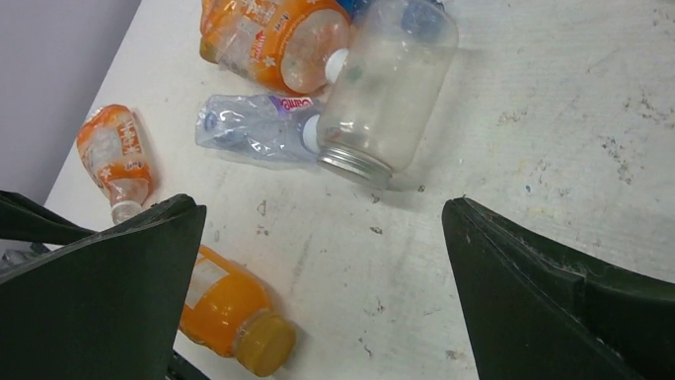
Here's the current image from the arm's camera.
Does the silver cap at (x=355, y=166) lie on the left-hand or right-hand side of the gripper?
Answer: right
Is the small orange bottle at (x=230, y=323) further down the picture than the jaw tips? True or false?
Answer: true
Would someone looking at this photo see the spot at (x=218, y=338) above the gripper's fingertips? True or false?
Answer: false
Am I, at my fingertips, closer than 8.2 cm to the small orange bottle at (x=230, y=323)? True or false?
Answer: false
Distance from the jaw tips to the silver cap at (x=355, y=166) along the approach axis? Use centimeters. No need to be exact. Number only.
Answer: 9
